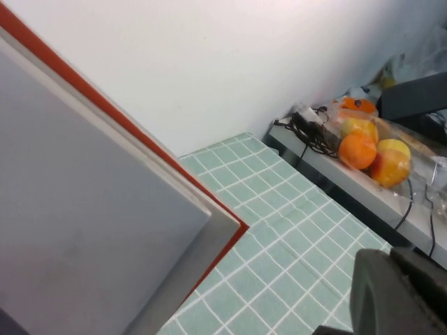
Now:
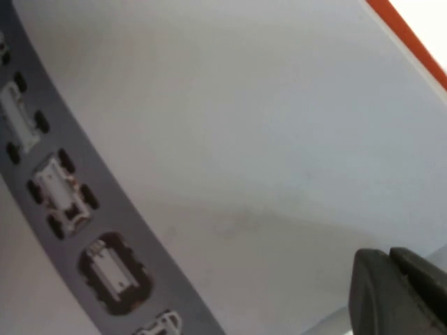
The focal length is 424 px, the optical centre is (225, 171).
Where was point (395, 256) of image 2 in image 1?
on the gripper
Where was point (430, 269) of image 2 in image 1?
on the gripper
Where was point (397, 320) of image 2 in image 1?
on the gripper
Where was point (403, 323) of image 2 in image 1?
on the gripper
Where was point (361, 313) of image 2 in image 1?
on the gripper
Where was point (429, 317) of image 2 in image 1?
on the gripper
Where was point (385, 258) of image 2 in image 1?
on the gripper
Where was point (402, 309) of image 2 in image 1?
on the gripper
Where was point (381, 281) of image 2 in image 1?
on the gripper
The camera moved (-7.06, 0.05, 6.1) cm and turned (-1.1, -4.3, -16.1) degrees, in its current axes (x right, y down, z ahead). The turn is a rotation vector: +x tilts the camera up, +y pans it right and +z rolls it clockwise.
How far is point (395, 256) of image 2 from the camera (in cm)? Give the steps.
Match in image 1: it moves with the camera, so can't triangulate
Depth by eye ≈ 10.7 cm
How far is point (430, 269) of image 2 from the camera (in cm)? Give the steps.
Match in image 1: it moves with the camera, so can't triangulate
Depth by eye ≈ 10.0 cm
